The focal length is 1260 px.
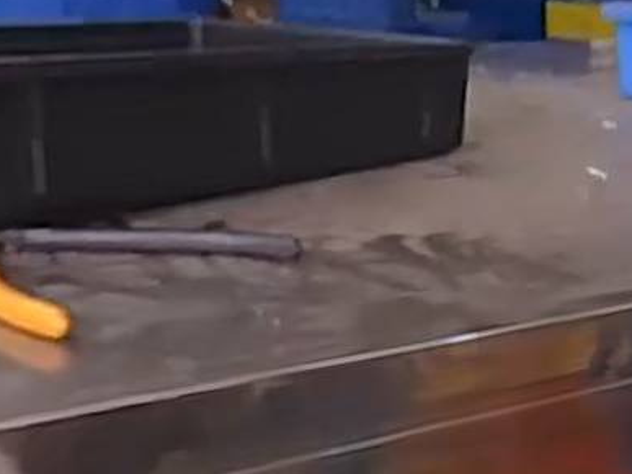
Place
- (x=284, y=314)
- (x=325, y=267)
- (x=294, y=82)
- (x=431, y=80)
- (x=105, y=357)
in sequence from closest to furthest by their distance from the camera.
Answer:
(x=105, y=357), (x=284, y=314), (x=325, y=267), (x=294, y=82), (x=431, y=80)

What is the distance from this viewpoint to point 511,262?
1.579 ft

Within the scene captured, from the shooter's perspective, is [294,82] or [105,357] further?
[294,82]

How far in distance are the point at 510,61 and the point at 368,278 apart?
0.877m

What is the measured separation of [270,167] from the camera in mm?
604

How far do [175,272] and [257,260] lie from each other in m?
0.031

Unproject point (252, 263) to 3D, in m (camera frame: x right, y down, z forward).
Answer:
(-0.024, 0.010, 0.487)

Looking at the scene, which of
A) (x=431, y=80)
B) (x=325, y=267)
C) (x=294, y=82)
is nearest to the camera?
(x=325, y=267)

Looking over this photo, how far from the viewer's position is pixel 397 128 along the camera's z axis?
0.676m

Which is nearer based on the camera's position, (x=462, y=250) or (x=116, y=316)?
(x=116, y=316)

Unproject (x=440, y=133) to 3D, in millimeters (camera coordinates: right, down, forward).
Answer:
(70, -58, 706)

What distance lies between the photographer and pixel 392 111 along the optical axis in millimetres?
666

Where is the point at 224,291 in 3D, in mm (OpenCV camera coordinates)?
(-31, 19, 449)

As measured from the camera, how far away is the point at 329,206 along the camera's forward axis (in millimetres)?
578

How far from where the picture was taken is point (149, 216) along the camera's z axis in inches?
22.11

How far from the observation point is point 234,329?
0.406 metres

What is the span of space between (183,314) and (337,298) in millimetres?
52

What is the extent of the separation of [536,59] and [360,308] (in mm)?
912

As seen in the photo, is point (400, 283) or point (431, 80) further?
point (431, 80)

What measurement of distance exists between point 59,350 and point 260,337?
0.059 metres

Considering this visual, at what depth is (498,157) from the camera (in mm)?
710

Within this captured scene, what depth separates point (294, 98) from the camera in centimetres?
60.5

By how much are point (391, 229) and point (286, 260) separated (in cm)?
6.5
